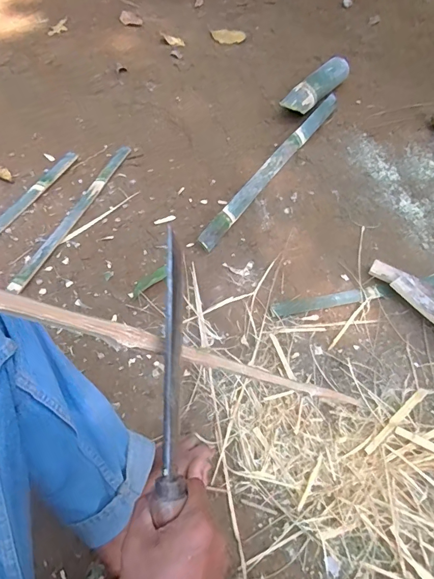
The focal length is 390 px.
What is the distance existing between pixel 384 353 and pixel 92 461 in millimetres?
553

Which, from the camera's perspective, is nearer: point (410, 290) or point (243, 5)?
point (410, 290)

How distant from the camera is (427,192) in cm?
100.3

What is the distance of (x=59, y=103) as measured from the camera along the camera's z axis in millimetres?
1240

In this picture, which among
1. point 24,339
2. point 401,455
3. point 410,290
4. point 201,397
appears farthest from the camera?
point 410,290

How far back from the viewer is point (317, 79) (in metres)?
1.179

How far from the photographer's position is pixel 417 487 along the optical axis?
614 millimetres

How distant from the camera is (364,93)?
4.055 ft

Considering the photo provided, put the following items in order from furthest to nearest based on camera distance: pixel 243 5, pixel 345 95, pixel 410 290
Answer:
pixel 243 5
pixel 345 95
pixel 410 290

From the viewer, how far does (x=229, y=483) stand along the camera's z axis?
639 mm

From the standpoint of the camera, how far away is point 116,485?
0.510m

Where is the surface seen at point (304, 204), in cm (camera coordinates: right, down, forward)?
(21.9, -21.4, 98.6)

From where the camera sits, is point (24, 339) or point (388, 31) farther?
point (388, 31)

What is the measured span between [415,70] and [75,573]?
1603mm

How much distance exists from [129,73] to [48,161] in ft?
1.484

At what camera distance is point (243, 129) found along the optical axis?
1.154 meters

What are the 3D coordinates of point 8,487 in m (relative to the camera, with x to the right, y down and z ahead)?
(-0.200, 0.189, 0.376)

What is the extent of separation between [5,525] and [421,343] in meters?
0.732

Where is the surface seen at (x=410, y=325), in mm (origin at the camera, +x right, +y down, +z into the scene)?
(387, 73, 787)

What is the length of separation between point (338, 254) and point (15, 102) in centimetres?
111.9

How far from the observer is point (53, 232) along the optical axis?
3.063ft

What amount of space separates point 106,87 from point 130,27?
404 mm

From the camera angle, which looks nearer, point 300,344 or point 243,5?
point 300,344
